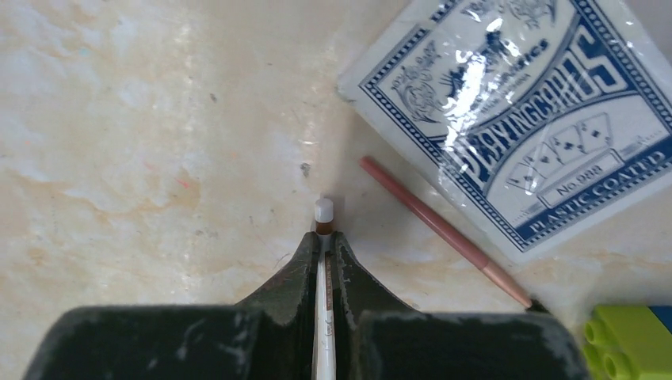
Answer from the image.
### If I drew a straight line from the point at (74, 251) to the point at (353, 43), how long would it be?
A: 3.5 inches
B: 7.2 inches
B

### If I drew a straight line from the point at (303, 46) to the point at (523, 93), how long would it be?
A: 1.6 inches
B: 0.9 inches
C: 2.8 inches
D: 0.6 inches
C

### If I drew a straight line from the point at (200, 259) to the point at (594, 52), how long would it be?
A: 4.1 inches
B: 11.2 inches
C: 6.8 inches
C

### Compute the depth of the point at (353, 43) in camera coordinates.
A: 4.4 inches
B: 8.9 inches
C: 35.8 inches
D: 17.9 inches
A

